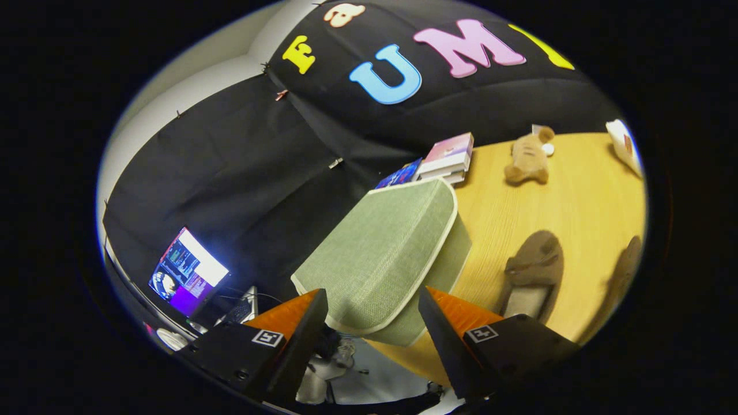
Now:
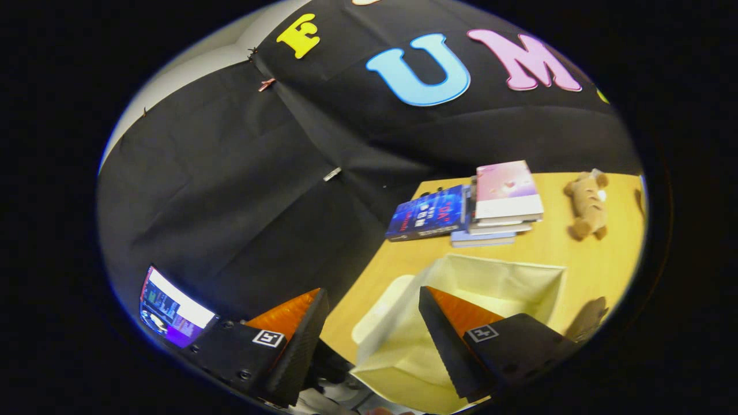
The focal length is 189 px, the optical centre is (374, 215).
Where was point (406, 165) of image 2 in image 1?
[391, 152]
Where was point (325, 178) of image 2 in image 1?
[330, 166]
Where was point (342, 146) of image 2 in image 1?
[343, 141]
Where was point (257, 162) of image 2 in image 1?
[276, 154]
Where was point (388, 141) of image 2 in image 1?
[375, 134]
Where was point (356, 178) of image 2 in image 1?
[355, 166]
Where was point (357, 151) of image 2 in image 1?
[354, 145]
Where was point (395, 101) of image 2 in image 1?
[373, 103]
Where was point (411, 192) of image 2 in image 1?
hidden
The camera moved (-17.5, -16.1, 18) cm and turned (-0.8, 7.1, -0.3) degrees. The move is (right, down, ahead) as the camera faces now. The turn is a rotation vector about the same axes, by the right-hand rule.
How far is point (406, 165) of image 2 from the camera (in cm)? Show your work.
Match in image 1: (391, 152)
Lens distortion: too large to triangulate
Estimated depth ≈ 86.8 cm
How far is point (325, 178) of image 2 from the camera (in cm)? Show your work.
Match in image 1: (330, 166)
Lens distortion: too large to triangulate
Estimated depth ≈ 93.6 cm
